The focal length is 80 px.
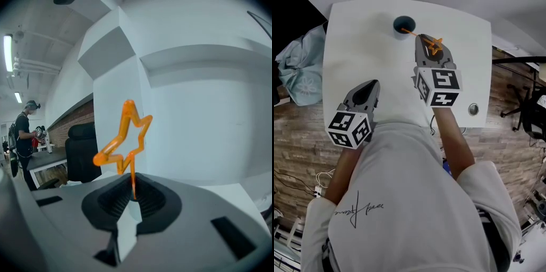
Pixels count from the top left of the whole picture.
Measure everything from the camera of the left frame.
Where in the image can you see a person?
(22,139)

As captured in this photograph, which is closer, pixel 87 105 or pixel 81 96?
pixel 81 96

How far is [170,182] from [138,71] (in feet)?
1.580

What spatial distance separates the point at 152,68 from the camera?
46.6 centimetres

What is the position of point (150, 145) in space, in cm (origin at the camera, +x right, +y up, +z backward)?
(8.2, -5.5, -44.2)

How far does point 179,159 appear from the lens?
1.583 feet

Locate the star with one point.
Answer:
(123,139)

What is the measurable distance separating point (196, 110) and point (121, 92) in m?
0.450

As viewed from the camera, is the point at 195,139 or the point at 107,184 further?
the point at 195,139

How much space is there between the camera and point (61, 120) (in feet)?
4.745

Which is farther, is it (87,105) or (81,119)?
(81,119)

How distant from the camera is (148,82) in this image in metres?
0.459

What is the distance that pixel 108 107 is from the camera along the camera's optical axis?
1.566 ft

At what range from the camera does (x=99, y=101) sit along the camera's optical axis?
513 millimetres

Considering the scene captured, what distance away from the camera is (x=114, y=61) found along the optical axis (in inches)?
15.07

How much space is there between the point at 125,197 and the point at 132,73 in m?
0.501

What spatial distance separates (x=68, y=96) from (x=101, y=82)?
2.763 ft

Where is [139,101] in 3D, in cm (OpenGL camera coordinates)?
(2.0, 17.0, -37.3)

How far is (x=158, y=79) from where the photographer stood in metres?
0.471
